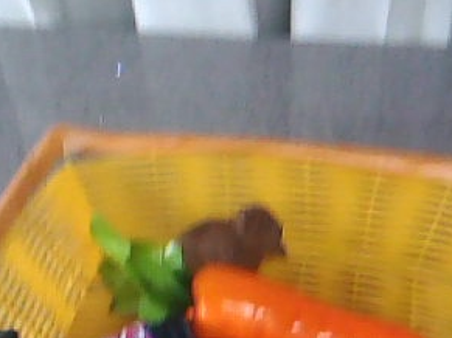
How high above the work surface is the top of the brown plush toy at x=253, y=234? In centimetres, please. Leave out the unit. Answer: 5.7
